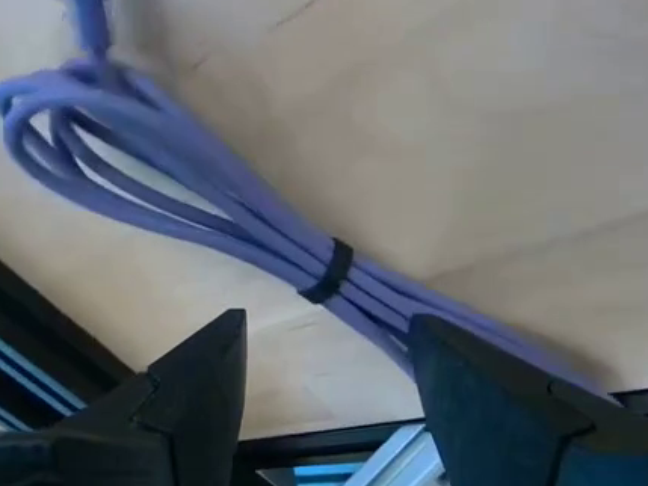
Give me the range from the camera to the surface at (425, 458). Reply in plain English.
The camera is 14.7 centimetres from the surface at (425, 458).

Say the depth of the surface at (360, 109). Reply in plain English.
Approximately 10.1 centimetres.

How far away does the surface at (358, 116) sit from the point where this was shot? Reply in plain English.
10.2 centimetres from the camera.

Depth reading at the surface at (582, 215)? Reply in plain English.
I'd estimate 10.9 centimetres.

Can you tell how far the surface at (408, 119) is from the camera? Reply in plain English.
Roughly 10.1 centimetres from the viewpoint.

